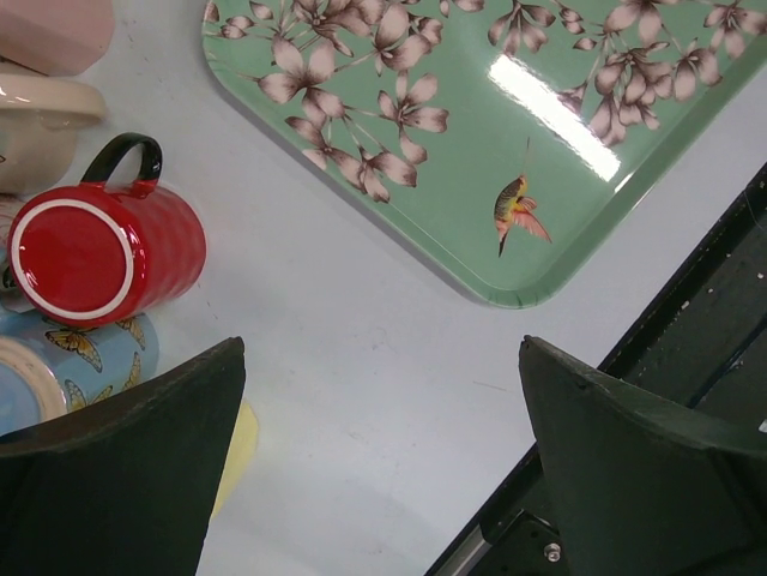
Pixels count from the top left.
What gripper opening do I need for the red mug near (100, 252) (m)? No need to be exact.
About 0.11 m
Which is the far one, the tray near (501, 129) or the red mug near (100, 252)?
The tray
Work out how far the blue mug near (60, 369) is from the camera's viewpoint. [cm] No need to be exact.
About 26 cm
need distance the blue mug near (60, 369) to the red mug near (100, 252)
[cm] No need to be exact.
About 7 cm
